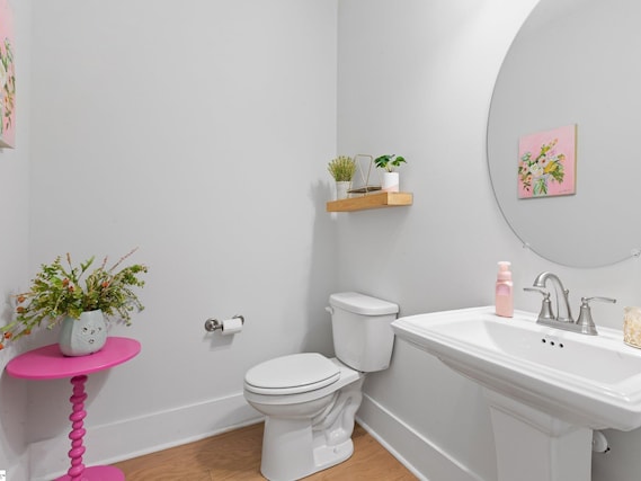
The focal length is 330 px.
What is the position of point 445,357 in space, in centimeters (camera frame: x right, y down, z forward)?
(31, 29, 81)

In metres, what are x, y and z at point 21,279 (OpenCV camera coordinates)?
(-1.23, 0.16, 1.41)

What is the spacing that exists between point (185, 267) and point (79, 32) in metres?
1.19

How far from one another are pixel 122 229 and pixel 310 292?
1.08m

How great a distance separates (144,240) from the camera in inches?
66.4

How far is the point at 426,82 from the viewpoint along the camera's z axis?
57.4 inches

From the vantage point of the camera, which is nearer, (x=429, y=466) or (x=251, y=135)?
(x=429, y=466)

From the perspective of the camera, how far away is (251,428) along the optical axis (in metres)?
1.86

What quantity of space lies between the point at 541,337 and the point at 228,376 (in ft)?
5.18

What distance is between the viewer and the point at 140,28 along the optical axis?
1.67 meters

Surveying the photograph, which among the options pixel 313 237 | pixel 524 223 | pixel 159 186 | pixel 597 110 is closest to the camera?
pixel 597 110

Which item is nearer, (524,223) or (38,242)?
(524,223)

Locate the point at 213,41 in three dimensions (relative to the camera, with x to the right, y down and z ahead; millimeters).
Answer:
(-583, -1094, 1824)

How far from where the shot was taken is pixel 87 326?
4.24 feet

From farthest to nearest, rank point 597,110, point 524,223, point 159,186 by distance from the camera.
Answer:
point 159,186, point 524,223, point 597,110

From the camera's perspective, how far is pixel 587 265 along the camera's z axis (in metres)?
0.89

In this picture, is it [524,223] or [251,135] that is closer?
[524,223]

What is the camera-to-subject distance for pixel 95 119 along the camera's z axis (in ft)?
5.23

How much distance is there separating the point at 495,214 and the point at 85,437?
2.04 meters

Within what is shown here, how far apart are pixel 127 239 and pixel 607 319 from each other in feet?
6.28

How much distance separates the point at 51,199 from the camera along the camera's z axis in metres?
1.52

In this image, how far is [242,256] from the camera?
1.90m

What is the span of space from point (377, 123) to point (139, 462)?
6.79ft
